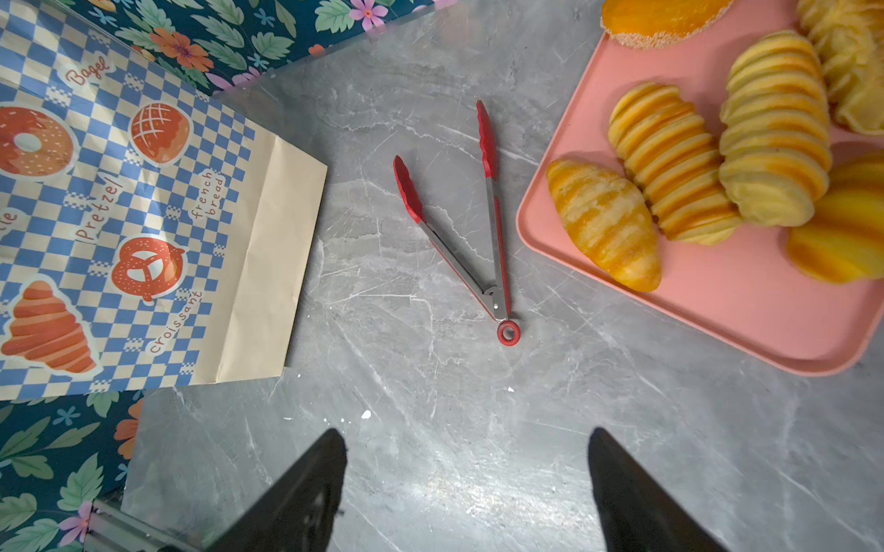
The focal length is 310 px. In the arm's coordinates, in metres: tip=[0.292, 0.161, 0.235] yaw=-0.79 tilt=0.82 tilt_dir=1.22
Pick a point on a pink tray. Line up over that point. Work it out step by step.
Pink tray: pixel (732, 288)
Spot straight below the gripper: (558, 380)
Error right in the picture ≈ 0.143 m
Error up in the picture ≈ 0.070 m
Picture right, in the arm's axes = (cos(yaw), sin(yaw)) = (cos(-0.79), sin(-0.79)) = (0.704, -0.710)
Picture up, in the arm's axes = (-sin(yaw), cos(yaw)) = (0.710, 0.704)
Move = error right · picture right + error up · picture up = 0.143 · (0.704, -0.710) + 0.070 · (0.710, 0.704) = (0.150, -0.052) m
New position = tip + move = (0.292, 0.161) + (0.150, -0.052) = (0.442, 0.109) m
Distance to move = √(0.150² + (-0.052)²) = 0.159 m
Lined up before the move (within 0.02 m)? 0.159 ≥ 0.02, so no
